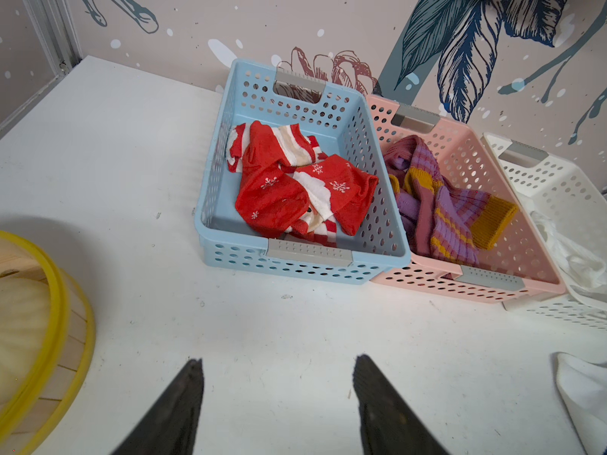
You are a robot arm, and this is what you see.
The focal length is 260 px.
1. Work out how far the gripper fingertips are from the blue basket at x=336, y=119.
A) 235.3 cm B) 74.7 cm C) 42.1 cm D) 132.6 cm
C
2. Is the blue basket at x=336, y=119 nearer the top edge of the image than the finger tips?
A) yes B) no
A
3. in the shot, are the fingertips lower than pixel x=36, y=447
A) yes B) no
B
